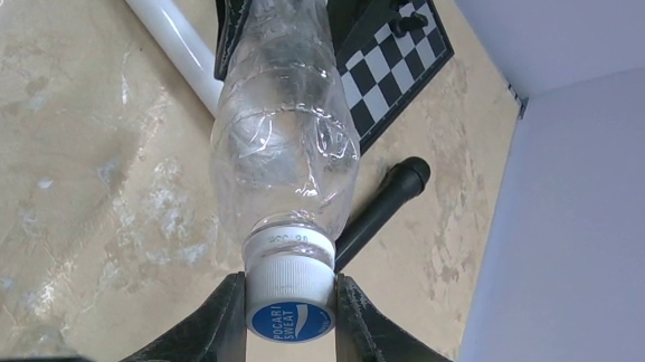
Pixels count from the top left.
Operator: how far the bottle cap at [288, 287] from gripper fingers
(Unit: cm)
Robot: The distance separating the bottle cap at [288, 287] from the fingertips is 1.9 centimetres.
